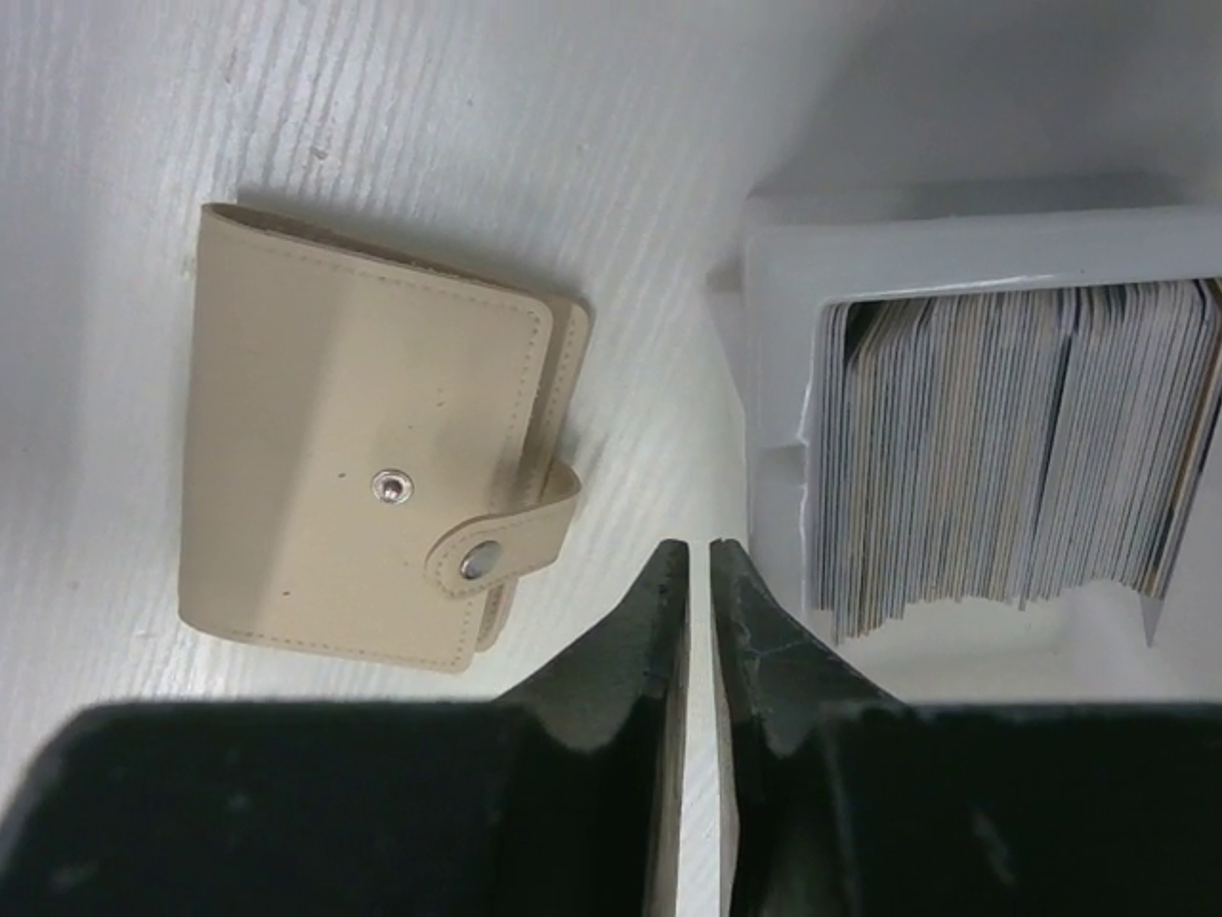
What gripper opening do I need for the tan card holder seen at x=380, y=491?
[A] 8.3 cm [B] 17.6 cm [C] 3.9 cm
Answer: A
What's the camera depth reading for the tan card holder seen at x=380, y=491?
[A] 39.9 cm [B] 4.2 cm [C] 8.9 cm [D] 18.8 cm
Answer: D
